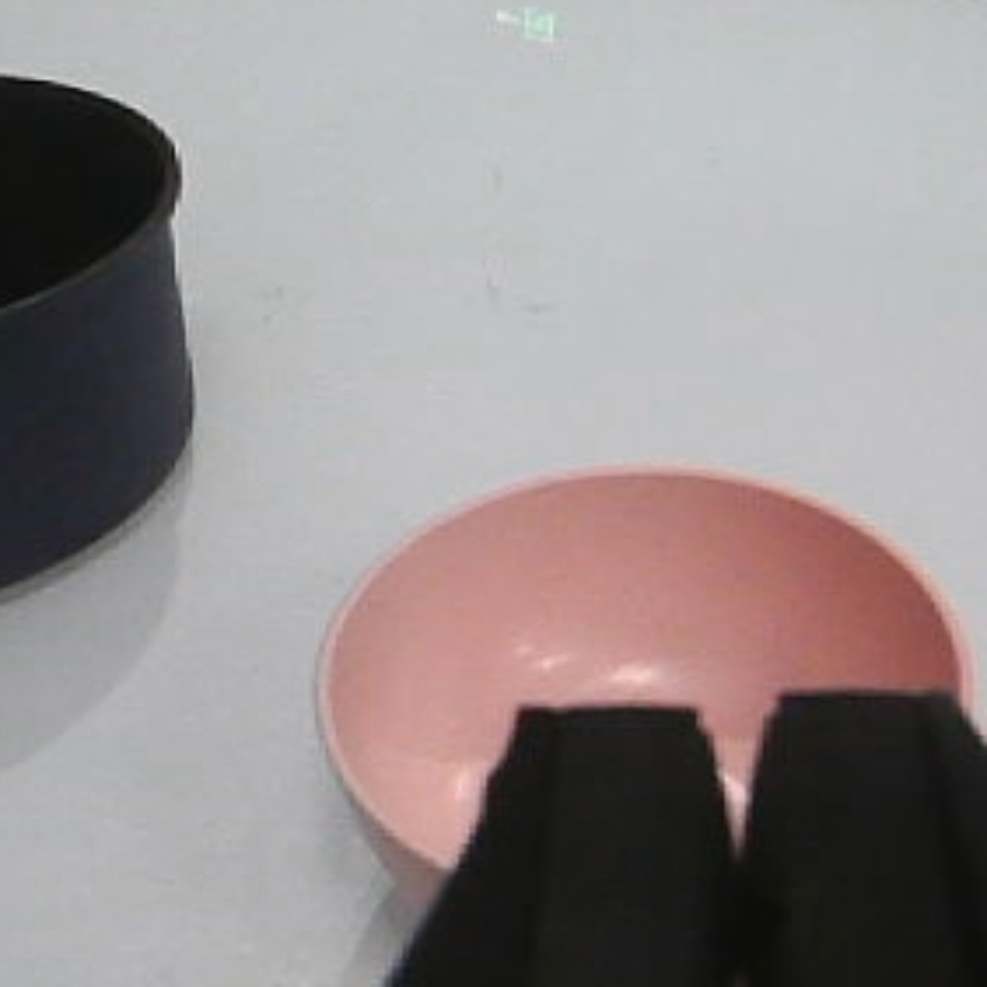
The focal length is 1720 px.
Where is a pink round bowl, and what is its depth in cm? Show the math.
Pixel: (687, 589)
Endpoints: (322, 724), (925, 582)
Size in the image = √((925 - 322)² + (724 - 582)²) = 619 px
Physical size ≈ 13.5 cm
Depth = focal length · physical size / size in the image = 1720 · 13.5 / 619 = 37.5 cm
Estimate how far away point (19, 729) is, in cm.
41.6
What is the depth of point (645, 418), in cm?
54.0
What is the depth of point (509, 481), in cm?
50.8
